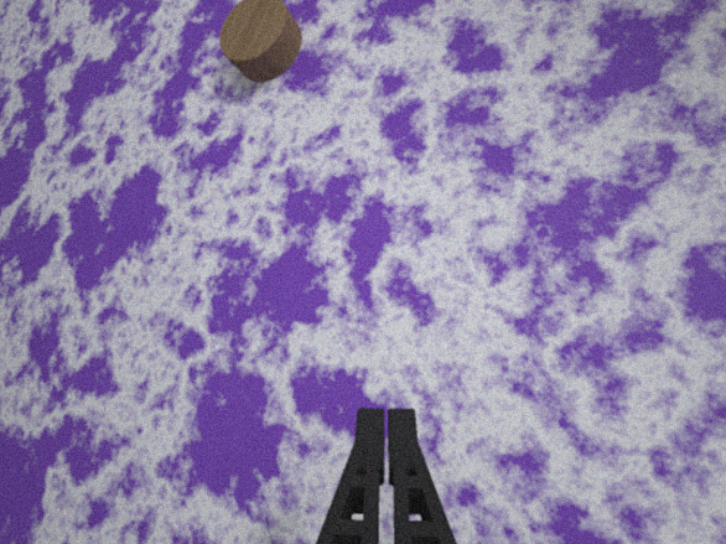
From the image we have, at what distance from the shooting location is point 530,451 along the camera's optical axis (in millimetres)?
163

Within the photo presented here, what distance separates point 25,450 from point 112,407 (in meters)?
0.08

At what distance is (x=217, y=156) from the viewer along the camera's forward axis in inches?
10.52

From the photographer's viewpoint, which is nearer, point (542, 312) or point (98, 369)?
point (542, 312)

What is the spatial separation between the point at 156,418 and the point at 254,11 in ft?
0.86

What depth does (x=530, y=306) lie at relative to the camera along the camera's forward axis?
0.575ft

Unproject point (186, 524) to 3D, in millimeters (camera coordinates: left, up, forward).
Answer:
(97, -140, 217)

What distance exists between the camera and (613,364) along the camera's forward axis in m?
0.16

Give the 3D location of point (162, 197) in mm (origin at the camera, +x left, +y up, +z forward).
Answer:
(139, 52, 278)

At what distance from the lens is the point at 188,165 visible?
27.6cm

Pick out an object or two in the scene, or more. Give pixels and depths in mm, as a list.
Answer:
- cylinder (260, 37): 246 mm

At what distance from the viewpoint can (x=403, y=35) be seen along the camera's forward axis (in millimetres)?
232

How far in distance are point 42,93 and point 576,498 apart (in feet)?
1.64

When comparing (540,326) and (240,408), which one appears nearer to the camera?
(540,326)

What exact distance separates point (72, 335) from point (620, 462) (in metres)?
0.34

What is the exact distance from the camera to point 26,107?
0.37 metres

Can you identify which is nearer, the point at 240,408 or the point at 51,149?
the point at 240,408

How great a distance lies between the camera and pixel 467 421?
0.17 meters
